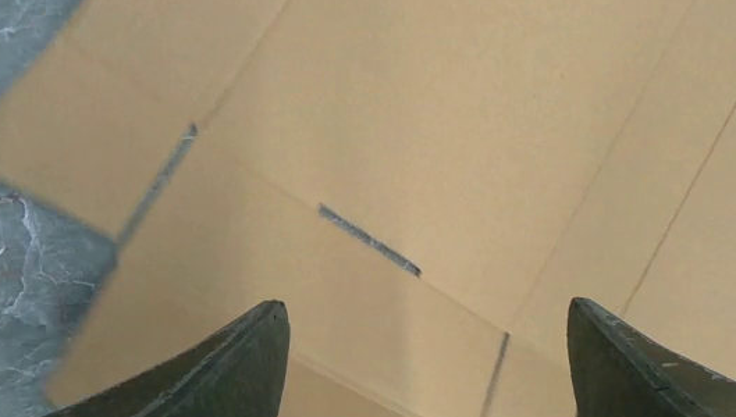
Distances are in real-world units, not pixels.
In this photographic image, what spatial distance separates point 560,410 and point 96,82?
0.271 metres

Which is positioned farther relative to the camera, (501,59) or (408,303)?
(501,59)

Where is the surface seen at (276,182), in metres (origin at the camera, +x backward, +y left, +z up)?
(-0.270, 0.039, 0.011)

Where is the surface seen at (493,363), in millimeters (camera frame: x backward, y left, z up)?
(-301, -65, -80)

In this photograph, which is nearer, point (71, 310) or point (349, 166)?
point (71, 310)

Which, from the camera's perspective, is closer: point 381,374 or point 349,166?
point 381,374

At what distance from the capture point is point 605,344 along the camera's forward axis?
113 mm

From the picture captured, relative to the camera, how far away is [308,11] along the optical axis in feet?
0.967

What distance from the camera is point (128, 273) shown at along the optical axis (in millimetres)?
230

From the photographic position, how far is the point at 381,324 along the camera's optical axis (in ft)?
0.903

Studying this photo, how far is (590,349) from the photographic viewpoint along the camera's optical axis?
0.405 ft

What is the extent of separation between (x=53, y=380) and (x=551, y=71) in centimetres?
26.4

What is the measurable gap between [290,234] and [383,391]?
0.081 meters

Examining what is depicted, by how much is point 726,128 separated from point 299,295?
25.5 centimetres

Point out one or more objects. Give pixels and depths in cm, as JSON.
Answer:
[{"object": "sheet", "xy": [461, 113], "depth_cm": 31.0}]

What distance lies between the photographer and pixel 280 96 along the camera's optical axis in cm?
28.2

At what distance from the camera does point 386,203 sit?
29.5 centimetres

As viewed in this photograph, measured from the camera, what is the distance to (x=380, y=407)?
0.863ft
